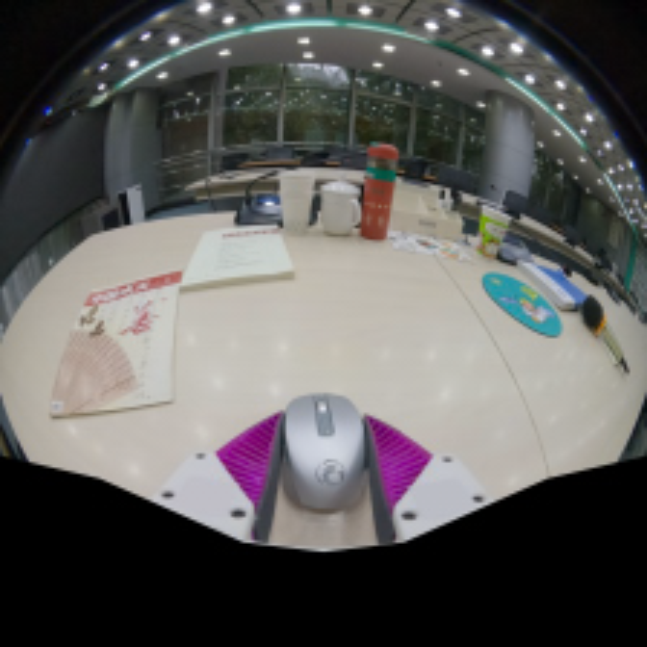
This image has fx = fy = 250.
### Work out how far the spot at 235,226 is from the camera's viewpoint. I need it in inches.
23.1

### Range to the spot at 203,249? I need it in inches.
17.4

### Quick one: depth of the spot at 151,301? I need it in inches.
12.5

### Which is closest to the camera between the spot at 119,261 and the spot at 232,137?
spot at 119,261

### Estimate how far from the lens the spot at 261,131 is. I need it in inches.
146.5

